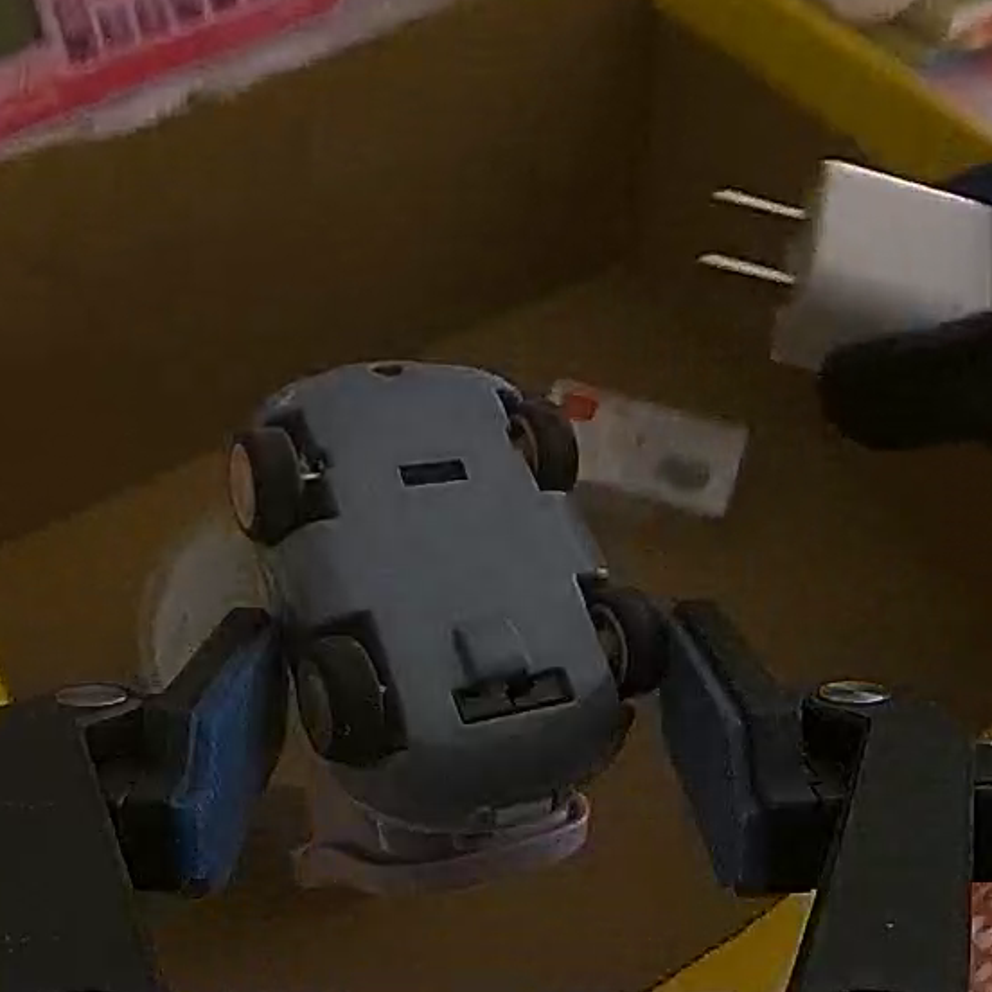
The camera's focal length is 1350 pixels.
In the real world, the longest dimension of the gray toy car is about 2.3in.
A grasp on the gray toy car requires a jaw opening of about 1.5in.
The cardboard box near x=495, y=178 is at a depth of 14.3in.
